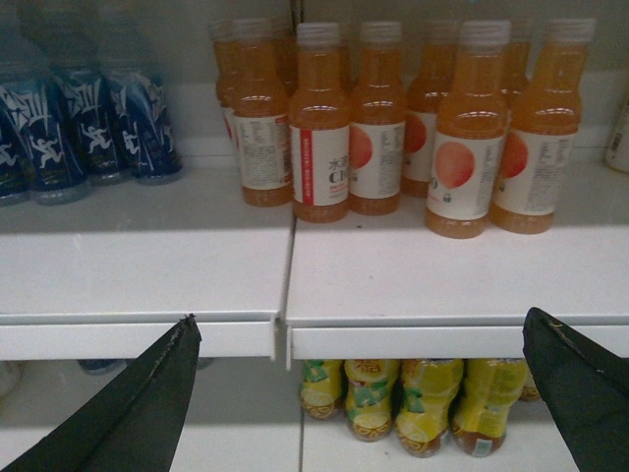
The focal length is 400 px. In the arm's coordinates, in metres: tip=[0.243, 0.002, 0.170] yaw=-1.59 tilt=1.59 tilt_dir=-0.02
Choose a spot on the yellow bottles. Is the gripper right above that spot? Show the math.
Yellow bottles: pixel (423, 403)
Spot straight below the gripper: below the image
Error right in the image ≈ 0.099 m
Error up in the image ≈ 0.227 m
Image right, in the arm's axes = (cos(yaw), sin(yaw)) = (cos(-1.59), sin(-1.59)) = (-0.019, -1.000)
Image up, in the arm's axes = (-sin(yaw), cos(yaw)) = (1.000, -0.019)
Move = error right × image right + error up × image up = 0.099 × (-0.019, -1.000) + 0.227 × (1.000, -0.019) = (0.225, -0.103) m
Goal = tip + move = (0.243, 0.002) + (0.225, -0.103) = (0.468, -0.101) m
Distance to move = √(0.225² + (-0.103)²) = 0.247 m
Lined up (within 0.02 m)? 0.247 ≥ 0.02, so no
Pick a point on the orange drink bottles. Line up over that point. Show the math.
Orange drink bottles: pixel (319, 138)
Spot straight below the gripper: below the image
Error right in the image ≈ -0.012 m
Error up in the image ≈ 0.314 m
Image right, in the arm's axes = (cos(yaw), sin(yaw)) = (cos(-1.59), sin(-1.59)) = (-0.019, -1.000)
Image up, in the arm's axes = (-sin(yaw), cos(yaw)) = (1.000, -0.019)
Move = error right × image right + error up × image up = -0.012 × (-0.019, -1.000) + 0.314 × (1.000, -0.019) = (0.314, 0.006) m
Goal = tip + move = (0.243, 0.002) + (0.314, 0.006) = (0.557, 0.008) m
Distance to move = √(0.314² + 0.006²) = 0.314 m
Already lined up (within 0.02 m)? 0.314 ≥ 0.02, so no
